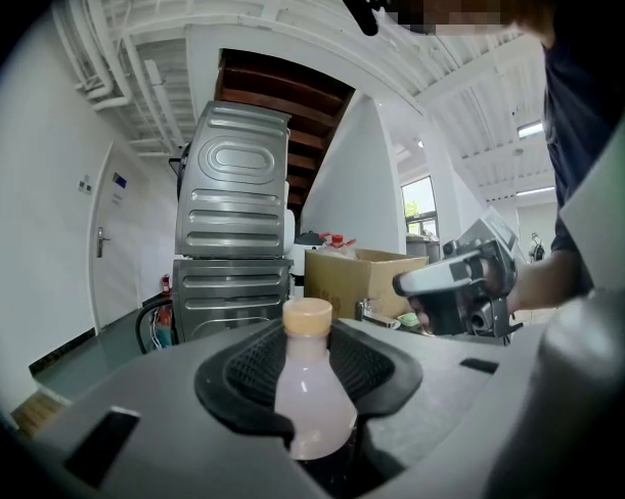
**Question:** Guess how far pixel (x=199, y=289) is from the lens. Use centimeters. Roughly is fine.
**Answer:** 53 centimeters.

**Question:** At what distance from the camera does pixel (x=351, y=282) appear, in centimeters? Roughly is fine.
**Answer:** 64 centimeters.

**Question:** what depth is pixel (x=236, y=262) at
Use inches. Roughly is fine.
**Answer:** 24 inches.

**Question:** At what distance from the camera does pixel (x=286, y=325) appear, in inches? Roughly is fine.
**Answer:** 4 inches.

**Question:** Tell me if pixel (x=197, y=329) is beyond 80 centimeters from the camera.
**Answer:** No.

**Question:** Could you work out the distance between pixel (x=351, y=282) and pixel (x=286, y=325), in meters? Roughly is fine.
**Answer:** 0.58 meters.

